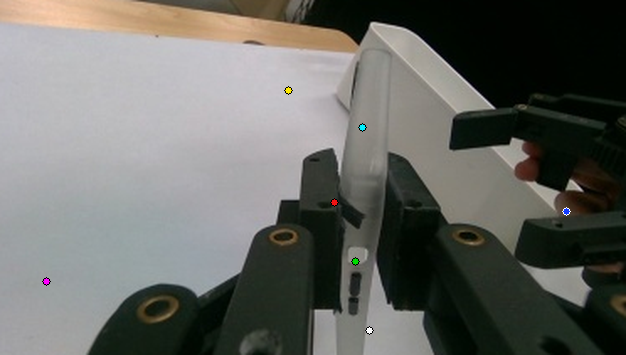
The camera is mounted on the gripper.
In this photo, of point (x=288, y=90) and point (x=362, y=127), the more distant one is point (x=288, y=90).
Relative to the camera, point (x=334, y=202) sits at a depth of 8 centimetres.
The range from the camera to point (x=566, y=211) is 23 centimetres.
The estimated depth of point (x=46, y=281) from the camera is 18 centimetres.
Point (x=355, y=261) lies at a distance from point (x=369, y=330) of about 18 centimetres.
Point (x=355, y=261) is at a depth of 9 centimetres.
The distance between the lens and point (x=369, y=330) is 25 centimetres.
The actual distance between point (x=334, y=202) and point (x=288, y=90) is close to 34 centimetres.
